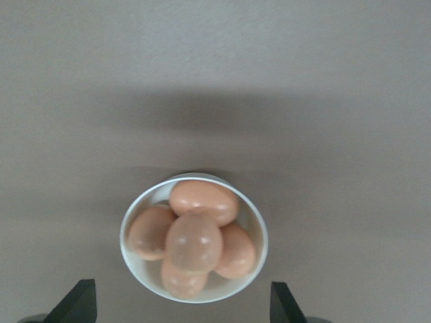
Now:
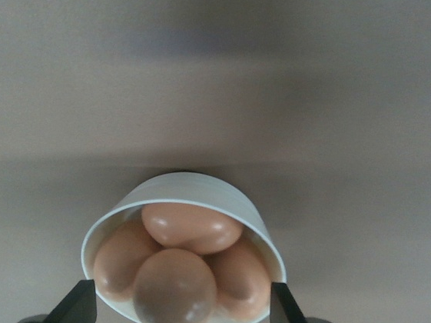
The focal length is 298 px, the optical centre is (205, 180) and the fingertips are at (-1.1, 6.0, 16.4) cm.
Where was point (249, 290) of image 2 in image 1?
[241, 254]
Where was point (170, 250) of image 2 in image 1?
[191, 214]
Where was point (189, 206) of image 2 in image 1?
[207, 183]
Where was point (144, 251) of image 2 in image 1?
[168, 220]
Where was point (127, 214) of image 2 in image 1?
[154, 201]
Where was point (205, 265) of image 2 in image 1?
[215, 227]
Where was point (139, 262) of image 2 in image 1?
[166, 226]
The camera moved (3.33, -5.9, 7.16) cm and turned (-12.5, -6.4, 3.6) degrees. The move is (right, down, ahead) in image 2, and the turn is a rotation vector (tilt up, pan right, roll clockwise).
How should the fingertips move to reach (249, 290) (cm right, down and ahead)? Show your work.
Match in image 1: (241, 254)
Lens distortion: small
Corrected for the turn = (241, 254) rotated by (12.5, 6.4, -3.6) degrees = (276, 185)
Shift in y = 185 − 290 = -105 px
Pixels from centre = 185 − 180 = 5 px
Depth = (focal length × move down − pixels from centre × move ahead) ÷ shift = (298 × (-5.9) − 5 × 7.16) ÷ (-105) = (-1758.2 − 35.8) ÷ (-105) = -1794 ÷ (-105) = 17.1 cm
Right of the camera = (x − centre x) × depth ÷ focal length = (249 − 205) × 17.1 ÷ 298 = 2.5 cm
Down from the camera = (y − centre y) × depth ÷ focal length = (290 − 180) × 17.1 ÷ 298 = 6.3 cm
From the fingertips = (right, down, depth) − fingertips = (2.5, 6.3, 17.1) − (-1.1, 6.0, 16.4) = (3.6, 0.3, 0.7) cm
Between the fingers? maybe
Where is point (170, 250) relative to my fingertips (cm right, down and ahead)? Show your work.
Match in image 1: (191, 214)
Lens distortion: small
Corrected for the turn = (191, 214) rotated by (12.5, 6.4, -3.6) degrees = (225, 148)
Shift in y = 148 − 250 = -102 px
Pixels from centre = 148 − 180 = -32 px
Depth = (focal length × move down − pixels from centre × move ahead) ÷ shift = (298 × (-5.9) − (-32) × 7.16) ÷ (-102) = (-1758.2 − (-229.12)) ÷ (-102) = -1529.08 ÷ (-102) = 15.0 cm
Right of the camera = (x − centre x) × depth ÷ focal length = (170 − 205) × 15.0 ÷ 298 = -1.8 cm
Down from the camera = (y − centre y) × depth ÷ focal length = (250 − 180) × 15.0 ÷ 298 = 3.5 cm
From the fingertips = (right, down, depth) − fingertips = (-1.8, 3.5, 15.0) − (-1.1, 6.0, 16.4) = (-0.7, -2.5, -1.4) cm
Between the fingers? no
